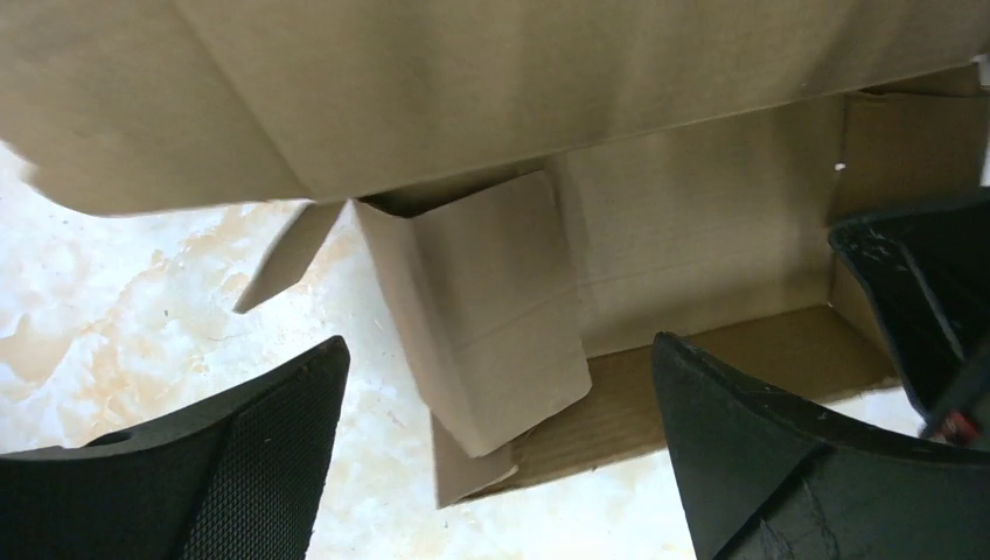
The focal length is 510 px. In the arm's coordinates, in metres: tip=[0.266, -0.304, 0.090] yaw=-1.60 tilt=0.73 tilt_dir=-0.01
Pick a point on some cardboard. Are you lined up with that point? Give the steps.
Cardboard: at (183, 104)
Spot straight below the gripper: (504, 332)
Offset right in the image ≈ -0.060 m
Offset up in the image ≈ 0.060 m
Image right, in the arm's axes = (cos(yaw), sin(yaw)) = (cos(-1.60), sin(-1.60)) = (-0.029, -1.000)
Image up, in the arm's axes = (-sin(yaw), cos(yaw)) = (1.000, -0.029)
Move = offset right × image right + offset up × image up = -0.060 × (-0.029, -1.000) + 0.060 × (1.000, -0.029) = (0.062, 0.058) m
Goal = tip + move = (0.266, -0.304) + (0.062, 0.058) = (0.328, -0.246) m
Distance to move = √(0.062² + 0.058²) = 0.085 m
Lined up (within 0.02 m)? 0.085 ≥ 0.02, so no
